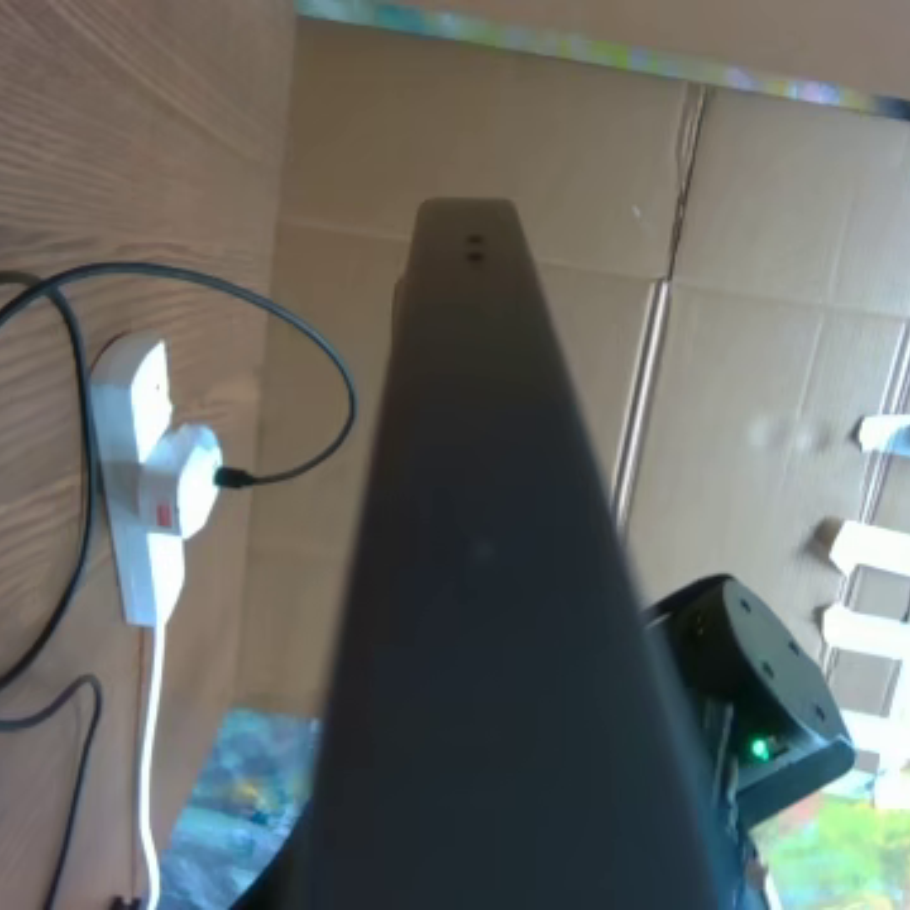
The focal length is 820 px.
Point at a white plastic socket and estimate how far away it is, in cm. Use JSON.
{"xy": [160, 463], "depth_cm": 47.4}
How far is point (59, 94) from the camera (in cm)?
36.7
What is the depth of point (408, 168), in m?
0.904
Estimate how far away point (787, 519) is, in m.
1.018
